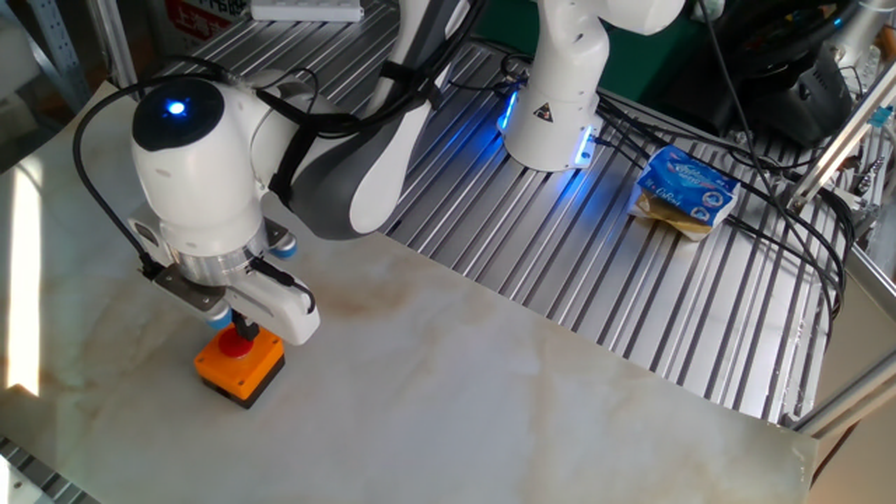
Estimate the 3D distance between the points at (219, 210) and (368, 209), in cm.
12.1
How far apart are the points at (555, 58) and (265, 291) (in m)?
0.601
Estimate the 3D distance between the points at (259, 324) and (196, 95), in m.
0.255
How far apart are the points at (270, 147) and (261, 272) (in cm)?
12.9
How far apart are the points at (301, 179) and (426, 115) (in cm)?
12.0
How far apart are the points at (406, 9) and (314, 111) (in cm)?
11.3
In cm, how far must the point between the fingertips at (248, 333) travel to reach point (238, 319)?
4.9
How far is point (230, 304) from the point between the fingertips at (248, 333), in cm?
10.3
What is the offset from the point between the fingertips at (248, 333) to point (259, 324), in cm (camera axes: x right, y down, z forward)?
4.3, -2.3, -10.0
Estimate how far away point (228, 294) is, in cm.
63.9
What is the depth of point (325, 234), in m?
0.539
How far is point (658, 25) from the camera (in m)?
0.860
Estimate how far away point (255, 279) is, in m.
0.607
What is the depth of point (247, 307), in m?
0.635
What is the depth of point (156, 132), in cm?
46.5
